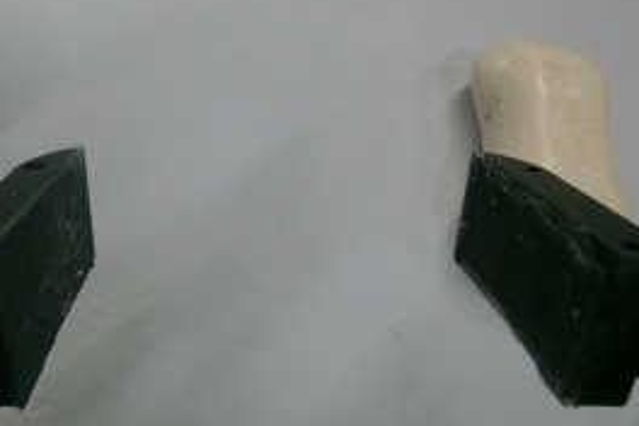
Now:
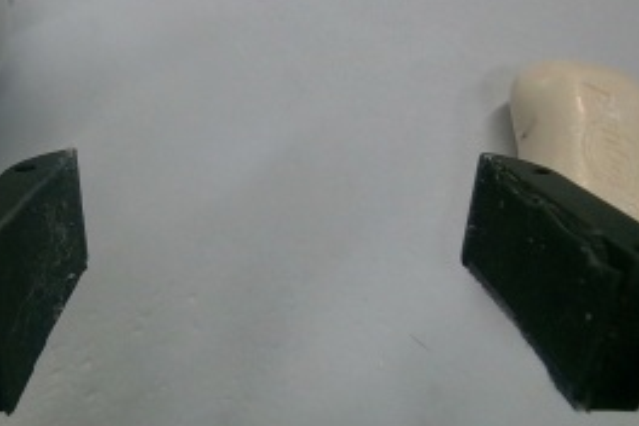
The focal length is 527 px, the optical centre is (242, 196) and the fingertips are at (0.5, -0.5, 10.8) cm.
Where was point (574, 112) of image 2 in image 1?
[537, 91]
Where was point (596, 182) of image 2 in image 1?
[562, 159]
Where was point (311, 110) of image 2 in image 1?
[272, 95]
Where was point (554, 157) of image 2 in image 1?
[520, 135]
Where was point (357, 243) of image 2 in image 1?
[325, 231]
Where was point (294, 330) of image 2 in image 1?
[262, 325]
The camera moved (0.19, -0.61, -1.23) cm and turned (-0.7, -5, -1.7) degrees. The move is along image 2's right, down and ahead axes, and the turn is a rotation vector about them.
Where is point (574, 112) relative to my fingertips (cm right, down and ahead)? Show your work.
Match in image 1: (537, 91)
Lens distortion: small
Without the rotation = (537, 91) rotated by (0.7, 5, 1.7) degrees = (605, 88)
Shift in x = 605 - 574 = 31 px
Pixels from centre = 605 - 242 = 363 px
Depth = (focal length * move right - pixels from centre * move ahead) / shift = (527 * 0.19 - 363 * (-1.23)) / 31 = (100.13 - (-446.49)) / 31 = 546.62 / 31 = 17.6 cm
Right of the camera = (x - centre x) * depth / focal length = (574 - 242) * 17.6 / 527 = 11.1 cm
Down from the camera = (y - centre y) * depth / focal length = (112 - 196) * 17.6 / 527 = -2.8 cm
Offset = (right, down, depth) - fingertips = (11.1, -2.8, 17.6) - (0.5, -0.5, 10.8) = (10.6, -2.3, 6.8) cm
If I closed now, would that point be between the fingertips? no
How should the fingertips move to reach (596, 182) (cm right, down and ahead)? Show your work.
Match in image 1: (562, 159)
Lens distortion: small
Without the rotation = (562, 159) rotated by (0.7, 5, 1.7) degrees = (630, 161)
Shift in x = 630 - 596 = 34 px
Pixels from centre = 630 - 242 = 388 px
Depth = (focal length * move right - pixels from centre * move ahead) / shift = (527 * 0.19 - 388 * (-1.23)) / 34 = (100.13 - (-477.24)) / 34 = 577.37 / 34 = 17.0 cm
Right of the camera = (x - centre x) * depth / focal length = (596 - 242) * 17.0 / 527 = 11.4 cm
Down from the camera = (y - centre y) * depth / focal length = (182 - 196) * 17.0 / 527 = -0.5 cm
Offset = (right, down, depth) - fingertips = (11.4, -0.5, 17.0) - (0.5, -0.5, 10.8) = (10.9, 0.0, 6.2) cm
If I closed now, would that point be between the fingertips? no
